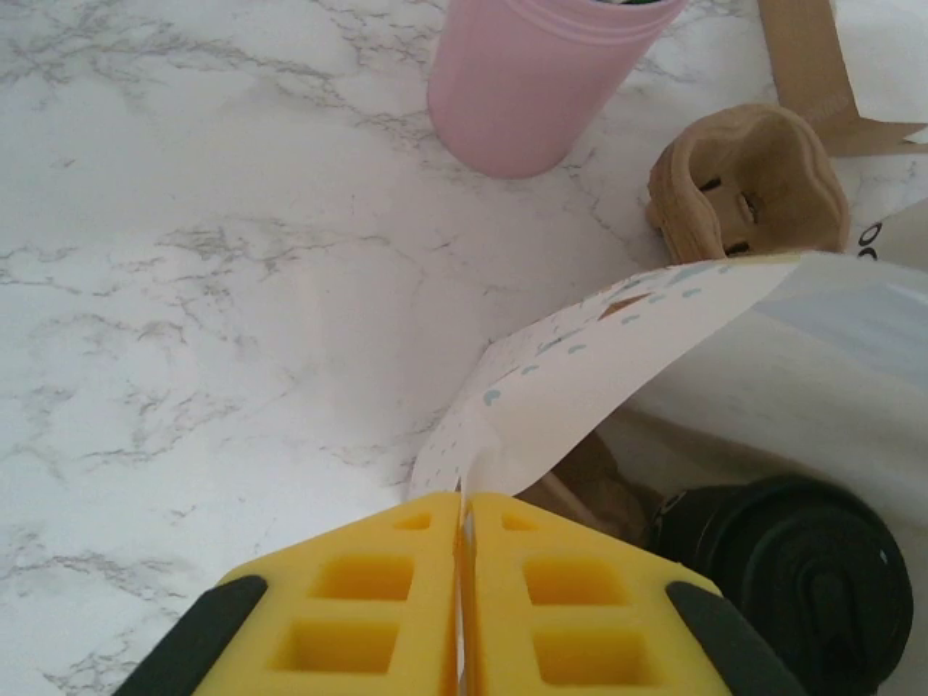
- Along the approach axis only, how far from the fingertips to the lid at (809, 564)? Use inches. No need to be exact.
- Approximately 3 in.
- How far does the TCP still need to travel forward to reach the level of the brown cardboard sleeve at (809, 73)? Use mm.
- Approximately 376 mm.
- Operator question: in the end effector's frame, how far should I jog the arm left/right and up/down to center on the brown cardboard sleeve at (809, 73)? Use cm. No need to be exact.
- 24 cm to the right, 5 cm up.
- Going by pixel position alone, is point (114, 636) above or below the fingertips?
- Below.
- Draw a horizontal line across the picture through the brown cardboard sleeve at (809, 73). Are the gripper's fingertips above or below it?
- Below.
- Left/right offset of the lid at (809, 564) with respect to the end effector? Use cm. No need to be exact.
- 14 cm to the right.
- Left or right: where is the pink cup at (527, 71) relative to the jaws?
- Right.
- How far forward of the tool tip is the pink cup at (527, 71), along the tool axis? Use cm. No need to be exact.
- Approximately 23 cm.
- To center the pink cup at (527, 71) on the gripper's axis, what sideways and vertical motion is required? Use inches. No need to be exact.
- 1 in to the right, 2 in up.
